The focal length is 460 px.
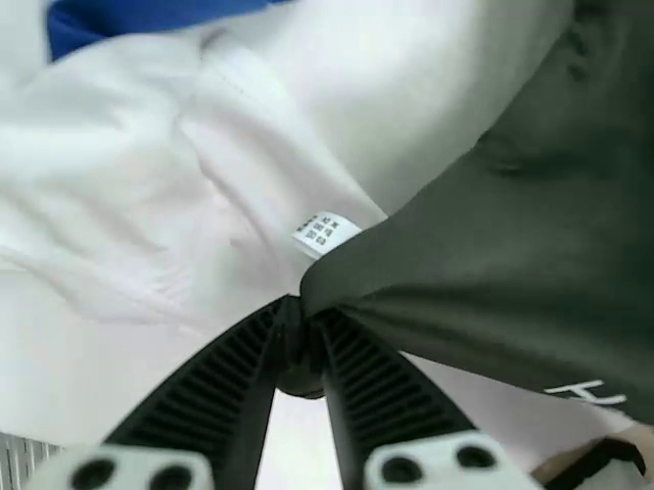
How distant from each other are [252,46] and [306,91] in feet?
0.095

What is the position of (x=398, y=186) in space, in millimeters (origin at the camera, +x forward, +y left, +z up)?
(201, -31, 26)

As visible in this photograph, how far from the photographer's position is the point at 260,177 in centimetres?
20.5

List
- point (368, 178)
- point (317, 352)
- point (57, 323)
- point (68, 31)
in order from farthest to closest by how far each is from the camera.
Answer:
point (57, 323) → point (368, 178) → point (68, 31) → point (317, 352)

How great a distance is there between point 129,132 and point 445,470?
155 mm

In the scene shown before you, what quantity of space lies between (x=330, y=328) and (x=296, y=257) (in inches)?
3.69

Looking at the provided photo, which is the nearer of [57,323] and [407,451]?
[407,451]

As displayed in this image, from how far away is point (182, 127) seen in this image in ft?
0.659

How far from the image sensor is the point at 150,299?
0.668ft

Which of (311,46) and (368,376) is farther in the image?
(311,46)

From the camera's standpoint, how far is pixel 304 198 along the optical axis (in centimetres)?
20.6

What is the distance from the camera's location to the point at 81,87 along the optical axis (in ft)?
0.539

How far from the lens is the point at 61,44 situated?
165mm

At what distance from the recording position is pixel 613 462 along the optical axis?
0.214 m

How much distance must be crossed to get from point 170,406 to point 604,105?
0.576 ft

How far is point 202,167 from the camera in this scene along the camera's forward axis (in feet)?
0.676

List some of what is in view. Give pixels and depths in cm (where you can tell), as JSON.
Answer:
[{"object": "blue shirt", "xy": [134, 15], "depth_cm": 16.5}, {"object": "white shirt", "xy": [154, 204]}, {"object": "black shirt", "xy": [511, 226]}]

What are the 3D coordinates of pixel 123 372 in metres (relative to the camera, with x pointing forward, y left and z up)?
(0.253, 0.111, -0.069)
